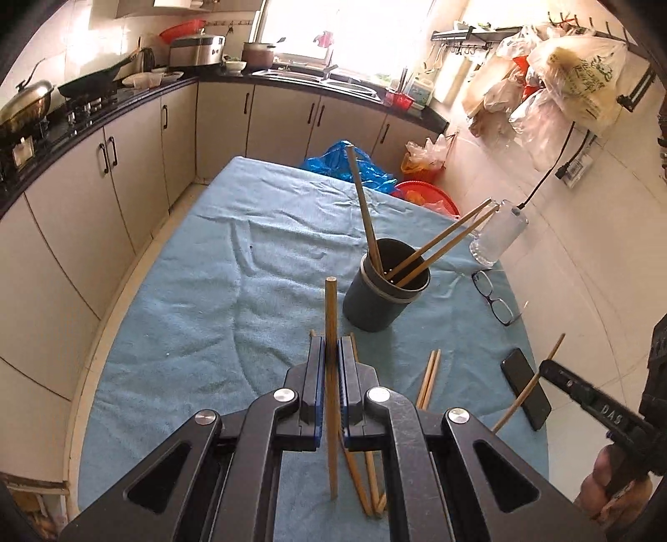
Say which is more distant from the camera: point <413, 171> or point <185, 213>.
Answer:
point <185, 213>
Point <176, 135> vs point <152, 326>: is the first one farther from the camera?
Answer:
yes
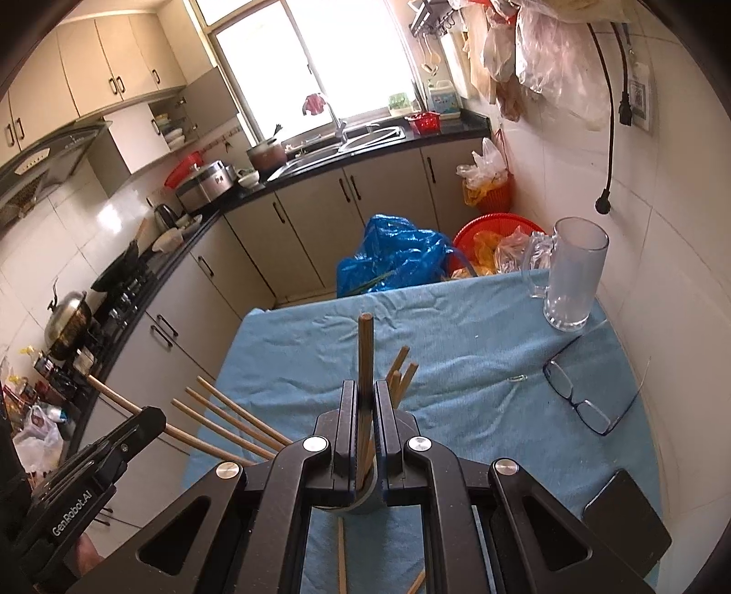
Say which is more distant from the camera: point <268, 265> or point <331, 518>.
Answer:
point <268, 265>
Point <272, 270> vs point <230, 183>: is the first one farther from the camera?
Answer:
yes
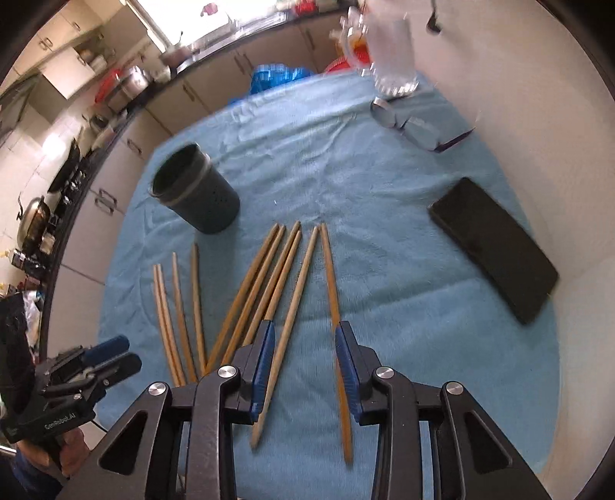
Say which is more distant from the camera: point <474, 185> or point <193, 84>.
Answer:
point <193, 84>
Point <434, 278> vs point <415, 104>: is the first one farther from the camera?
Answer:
no
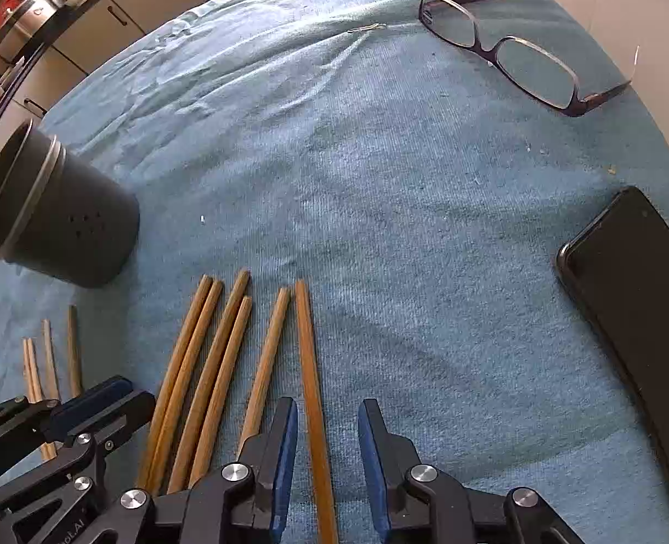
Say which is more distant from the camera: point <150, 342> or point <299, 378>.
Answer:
point <150, 342>
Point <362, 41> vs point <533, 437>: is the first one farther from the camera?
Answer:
yes
